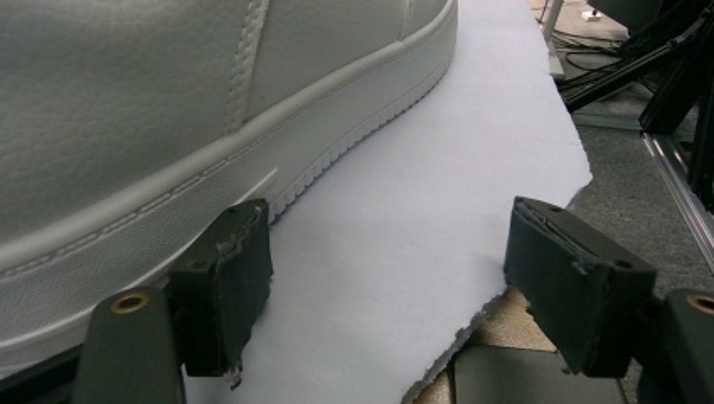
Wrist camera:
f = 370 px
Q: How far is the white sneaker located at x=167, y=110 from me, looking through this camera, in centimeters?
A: 7.0
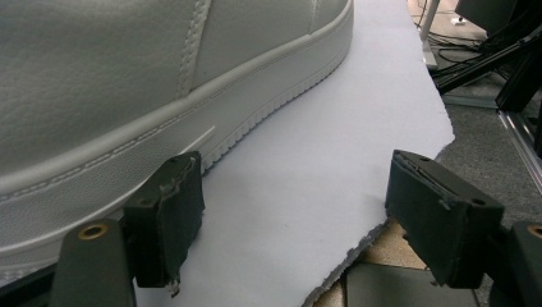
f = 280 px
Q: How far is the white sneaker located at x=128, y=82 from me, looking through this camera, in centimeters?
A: 7.2
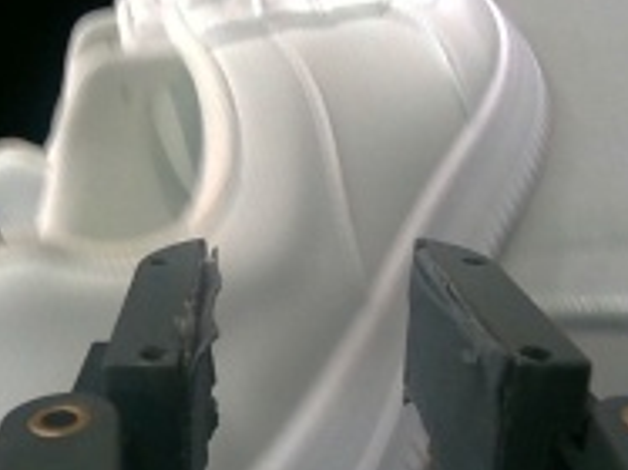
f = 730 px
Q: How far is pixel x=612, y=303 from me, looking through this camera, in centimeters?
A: 18.7
